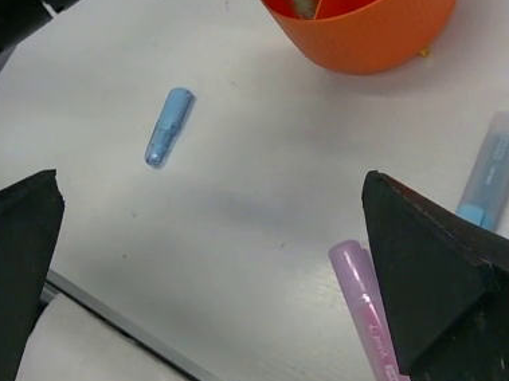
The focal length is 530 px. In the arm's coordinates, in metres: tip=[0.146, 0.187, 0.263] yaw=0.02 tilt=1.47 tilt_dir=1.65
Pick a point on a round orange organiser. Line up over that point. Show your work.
Round orange organiser: at (404, 2)
Where the gripper would land: (432, 336)
Offset right in the picture ~ 0.041 m, after correcting for the viewing angle (in raw pixels, the point is left of the landing spot)
Offset up in the picture ~ 0.200 m
Picture right, in the arm's axes = (cos(yaw), sin(yaw)) = (cos(0.02), sin(0.02)) = (1.000, 0.020)
Picture up, in the arm's axes = (-sin(yaw), cos(yaw)) = (-0.020, 1.000)
Move = offset right * picture right + offset up * picture up = 0.041 * (1.000, 0.020) + 0.200 * (-0.020, 1.000) = (0.037, 0.201) m
New position = tip + move = (0.146, 0.187) + (0.037, 0.201) = (0.183, 0.388) m
Distance to move = sqrt(0.037**2 + 0.201**2) = 0.204 m
Lined up to begin with (within 0.02 m)? 0.204 >= 0.02, so no
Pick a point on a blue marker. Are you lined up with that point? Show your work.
Blue marker: at (179, 102)
Where the gripper would land: (432, 336)
Offset right in the picture ~ -0.198 m
Offset up in the picture ~ 0.239 m
Picture right, in the arm's axes = (cos(yaw), sin(yaw)) = (cos(0.02), sin(0.02)) = (1.000, 0.020)
Picture up, in the arm's axes = (-sin(yaw), cos(yaw)) = (-0.020, 1.000)
Move = offset right * picture right + offset up * picture up = -0.198 * (1.000, 0.020) + 0.239 * (-0.020, 1.000) = (-0.203, 0.235) m
New position = tip + move = (0.146, 0.187) + (-0.203, 0.235) = (-0.057, 0.422) m
Distance to move = sqrt((-0.203)**2 + 0.235**2) = 0.311 m
Lined up (within 0.02 m)? 0.311 >= 0.02, so no
